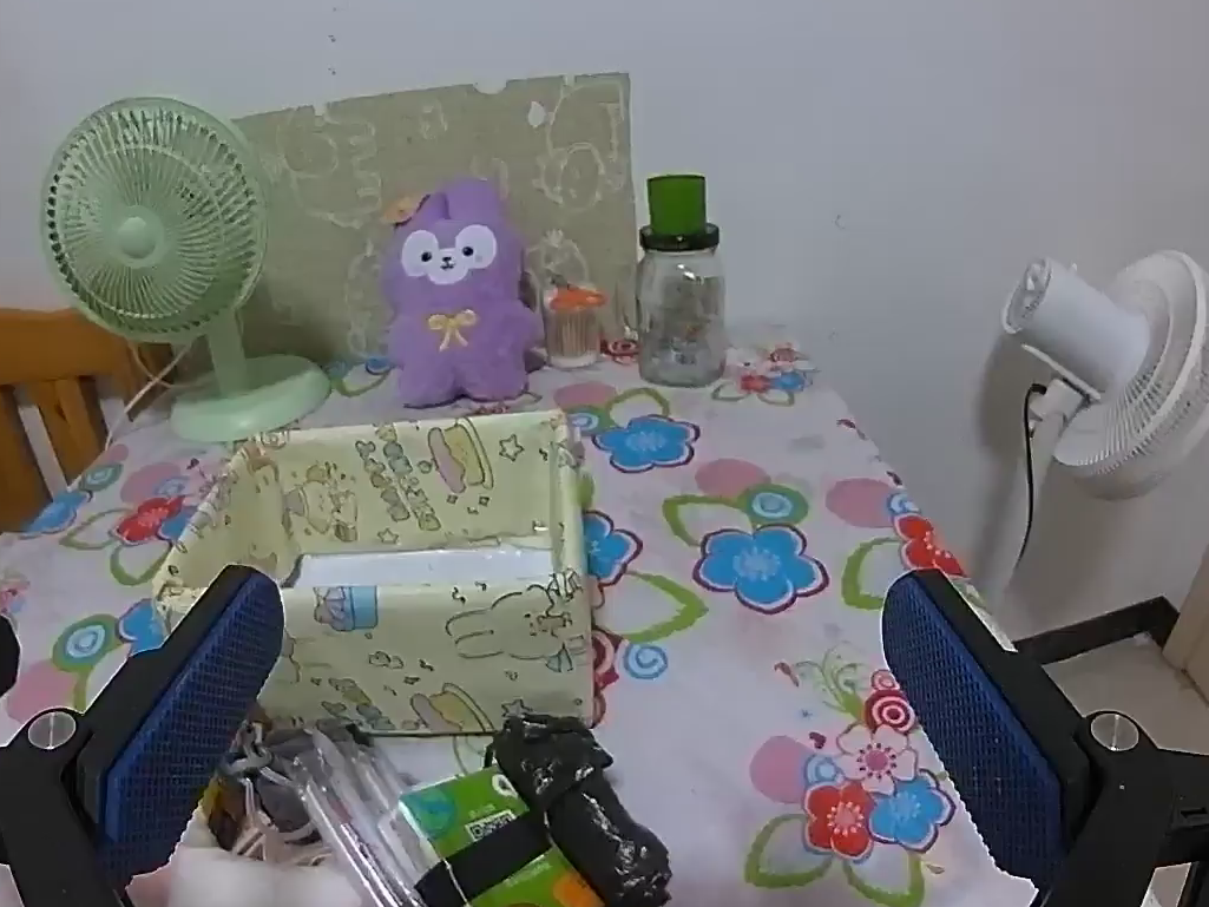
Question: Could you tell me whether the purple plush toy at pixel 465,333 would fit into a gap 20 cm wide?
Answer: Yes.

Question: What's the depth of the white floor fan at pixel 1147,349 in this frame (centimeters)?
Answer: 58.7

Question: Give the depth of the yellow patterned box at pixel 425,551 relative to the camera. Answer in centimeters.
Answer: 43.3

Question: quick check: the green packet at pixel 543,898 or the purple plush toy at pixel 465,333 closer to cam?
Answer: green packet

